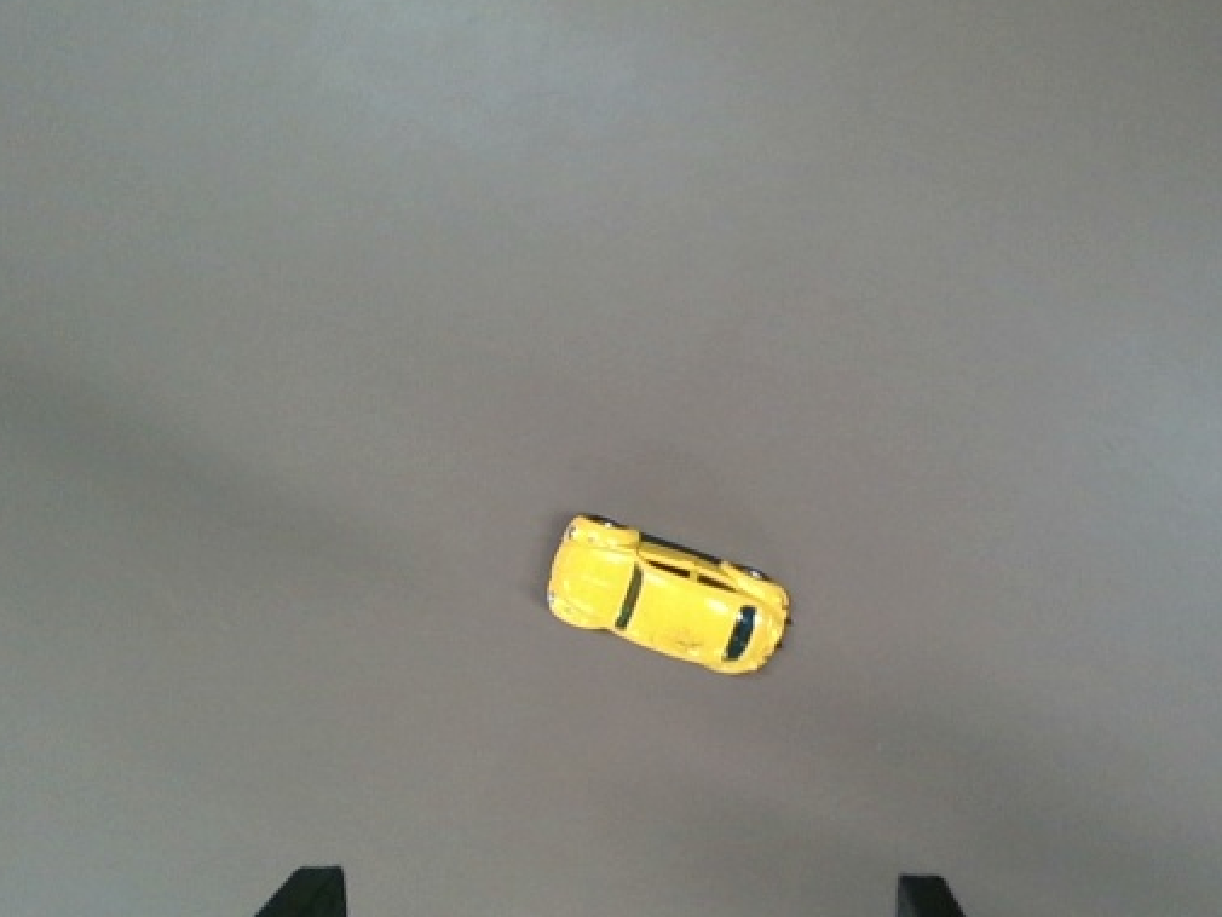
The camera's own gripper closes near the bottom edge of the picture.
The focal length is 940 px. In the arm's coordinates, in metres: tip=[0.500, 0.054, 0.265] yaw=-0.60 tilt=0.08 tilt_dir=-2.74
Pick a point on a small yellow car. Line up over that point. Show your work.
Small yellow car: at (710, 610)
Spot straight below the gripper: (682, 596)
Gap right in the picture: about 0.012 m
Gap up in the picture: about -0.007 m
Picture right, in the arm's axes = (cos(yaw), sin(yaw)) = (cos(-0.60), sin(-0.60)) = (0.825, -0.565)
Picture up, in the arm's axes = (-sin(yaw), cos(yaw)) = (0.565, 0.825)
Move = gap right * picture right + gap up * picture up = 0.012 * (0.825, -0.565) + (-0.007) * (0.565, 0.825) = (0.006, -0.013) m
Target = tip + move = (0.500, 0.054) + (0.006, -0.013) = (0.506, 0.041) m
Length of the move = sqrt(0.006^2 + (-0.013)^2) = 0.014 m
Lined up before the move (within 0.02 m)? 0.014 < 0.02, so yes
